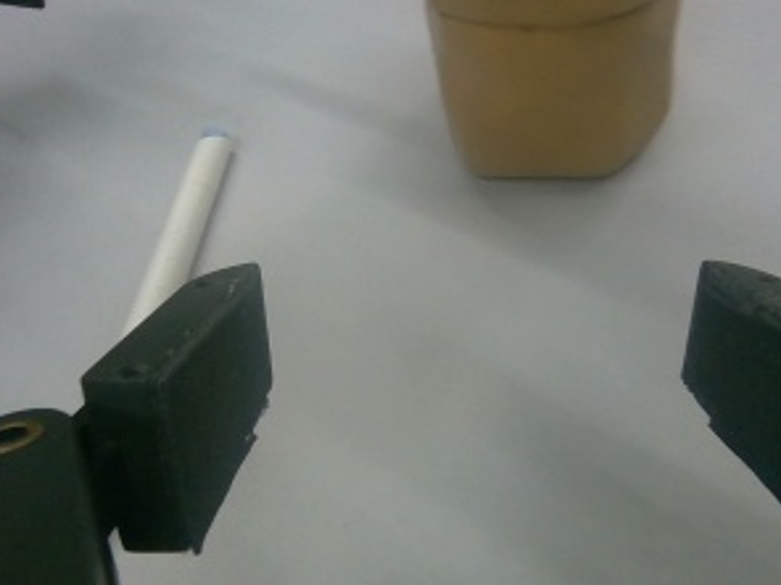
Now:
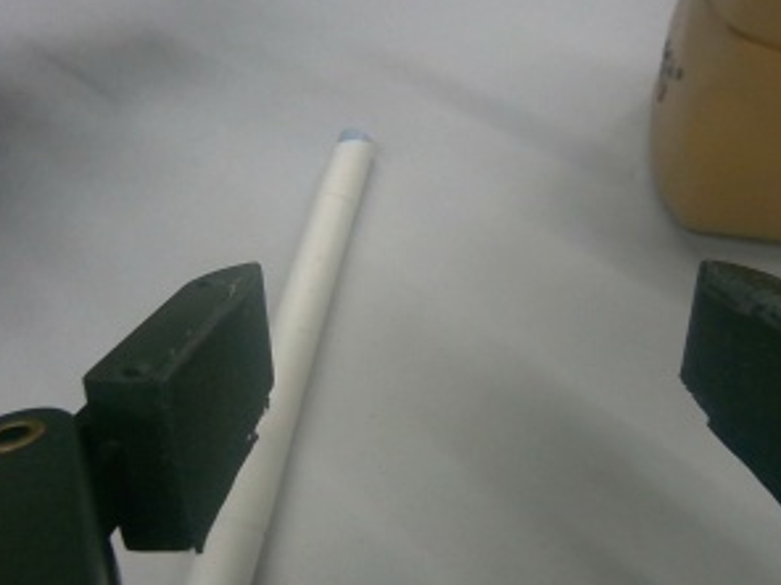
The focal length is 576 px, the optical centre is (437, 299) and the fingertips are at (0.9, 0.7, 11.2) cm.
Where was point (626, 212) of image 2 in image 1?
[434, 170]
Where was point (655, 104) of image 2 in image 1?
[438, 78]
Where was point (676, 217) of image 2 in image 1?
[471, 168]
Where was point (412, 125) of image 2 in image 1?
[265, 119]
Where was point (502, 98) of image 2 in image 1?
[338, 88]
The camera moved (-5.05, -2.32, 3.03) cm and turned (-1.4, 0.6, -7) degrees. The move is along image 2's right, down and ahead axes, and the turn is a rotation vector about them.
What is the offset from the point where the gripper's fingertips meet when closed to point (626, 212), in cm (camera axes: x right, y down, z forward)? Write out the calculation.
Same point in image 1: (434, 170)
Lens distortion: small
With the camera's turn undone = (434, 170) rotated by (1.4, -0.6, 7) degrees = (445, 155)
Shift in x = 445 − 626 = -181 px
Pixels from centre = 445 − 437 = 8 px
Depth = (focal length × move right − pixels from centre × move ahead) ÷ shift = (576 × (-5.05) − 8 × 3.03) ÷ (-181) = (-2908.8 − 24.24) ÷ (-181) = -2933.04 ÷ (-181) = 16.2 cm
Right of the camera = (x − centre x) × depth ÷ focal length = (626 − 437) × 16.2 ÷ 576 = 5.3 cm
Down from the camera = (y − centre y) × depth ÷ focal length = (212 − 299) × 16.2 ÷ 576 = -2.4 cm
From the fingertips = (right, down, depth) − fingertips = (5.3, -2.4, 16.2) − (0.9, 0.7, 11.2) = (4.4, -3.1, 5.0) cm
Between the fingers? no
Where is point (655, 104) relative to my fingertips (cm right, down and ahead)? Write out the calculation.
Same point in image 1: (438, 78)
Lens distortion: small
With the camera's turn undone = (438, 78) rotated by (1.4, -0.6, 7) degrees = (460, 63)
Shift in x = 460 − 655 = -195 px
Pixels from centre = 460 − 437 = 23 px
Depth = (focal length × move right − pixels from centre × move ahead) ÷ shift = (576 × (-5.05) − 23 × 3.03) ÷ (-195) = (-2908.8 − 69.69) ÷ (-195) = -2978.49 ÷ (-195) = 15.3 cm
Right of the camera ≈ 5.9 cm
Down from the camera ≈ -5.3 cm
From the fingertips = (right, down, depth) − fingertips = (5.9, -5.3, 15.3) − (0.9, 0.7, 11.2) = (5.0, -6.0, 4.1) cm
Between the fingers? no
